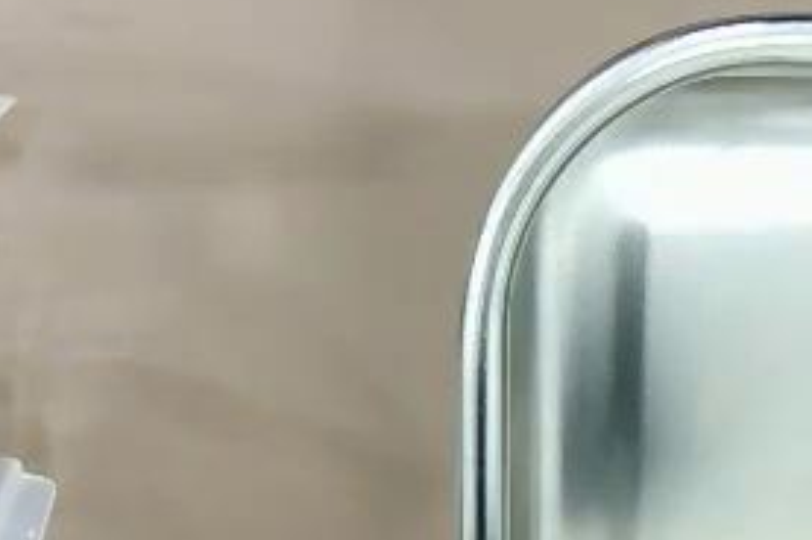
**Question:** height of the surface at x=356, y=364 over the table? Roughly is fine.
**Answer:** approximately 0 centimetres

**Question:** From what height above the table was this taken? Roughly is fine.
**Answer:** approximately 37 centimetres

